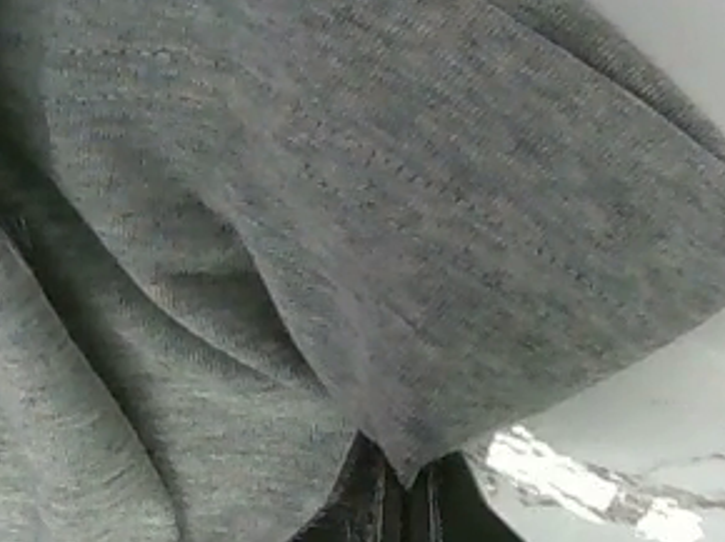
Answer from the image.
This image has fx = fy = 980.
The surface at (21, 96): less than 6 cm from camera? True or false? False
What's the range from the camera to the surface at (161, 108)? About 13.0 cm
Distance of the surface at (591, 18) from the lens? About 11.0 cm
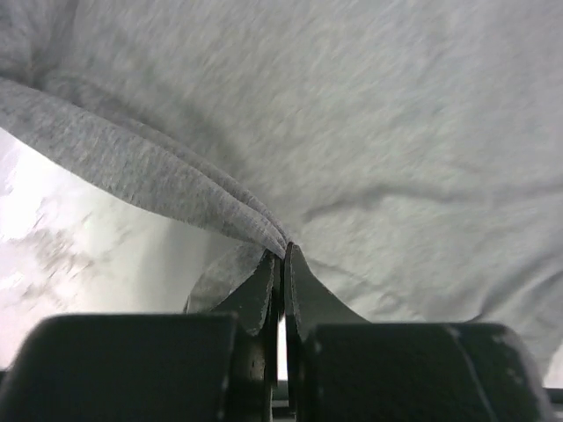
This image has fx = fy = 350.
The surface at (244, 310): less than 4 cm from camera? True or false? False
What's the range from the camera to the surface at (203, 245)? About 22.8 cm
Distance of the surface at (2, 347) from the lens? About 19.4 cm
